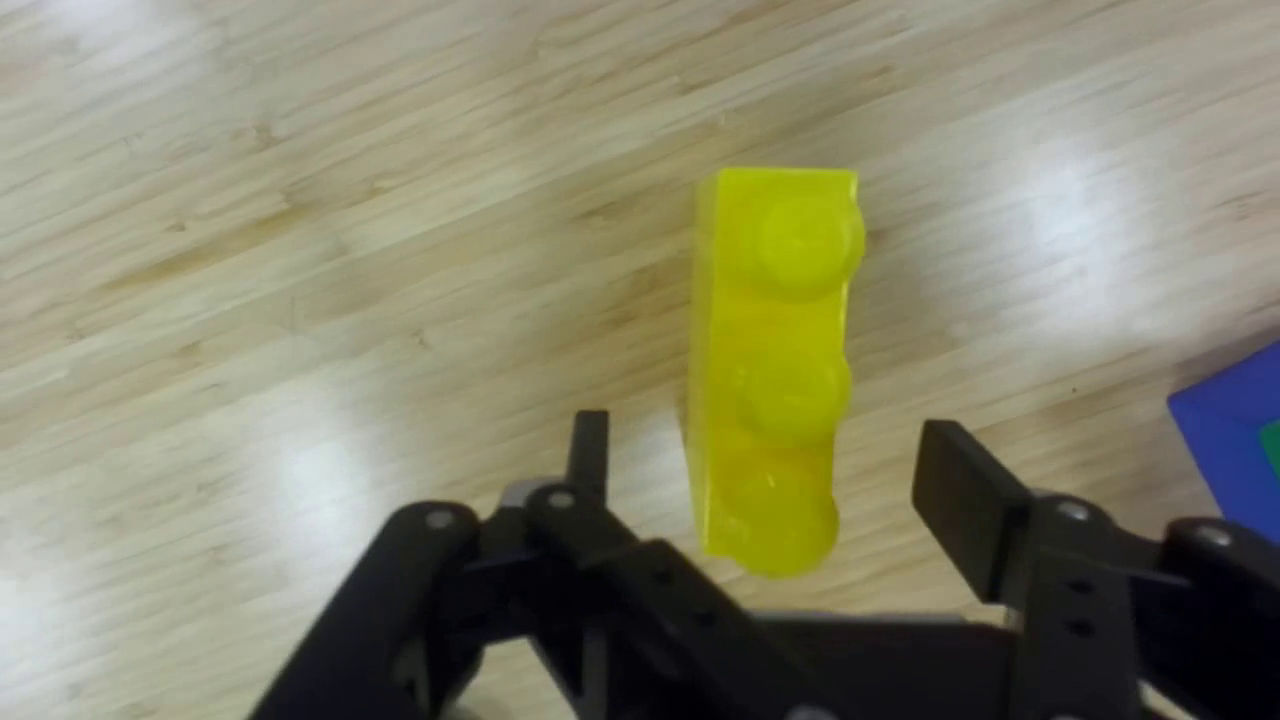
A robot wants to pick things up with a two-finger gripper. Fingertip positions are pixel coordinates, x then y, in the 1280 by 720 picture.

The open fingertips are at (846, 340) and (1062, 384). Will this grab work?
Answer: No

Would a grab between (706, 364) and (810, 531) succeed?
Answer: No

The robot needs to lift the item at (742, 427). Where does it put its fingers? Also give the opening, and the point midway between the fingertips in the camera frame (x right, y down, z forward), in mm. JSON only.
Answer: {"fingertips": [[663, 340], [871, 355]], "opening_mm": 59, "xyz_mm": [36, -5, 206]}

